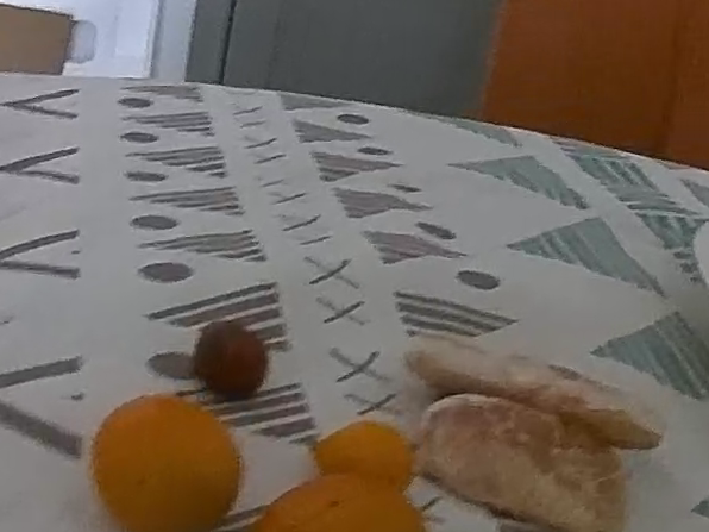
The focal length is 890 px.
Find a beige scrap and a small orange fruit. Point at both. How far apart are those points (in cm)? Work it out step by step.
Beige scrap: pixel (514, 457), depth ≈ 26.5 cm
Small orange fruit: pixel (164, 463), depth ≈ 21.6 cm
Offset in the image plane ≈ 9.9 cm
Depth offset = 26.5 - 21.6 = 4.9 cm
Distance = sqrt(offset in the image plane^2 + depth offset^2) = sqrt(9.9^2 + 4.9^2) = 11.0 cm
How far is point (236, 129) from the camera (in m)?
0.462
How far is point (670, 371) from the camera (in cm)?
34.3
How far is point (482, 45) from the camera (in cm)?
170.2
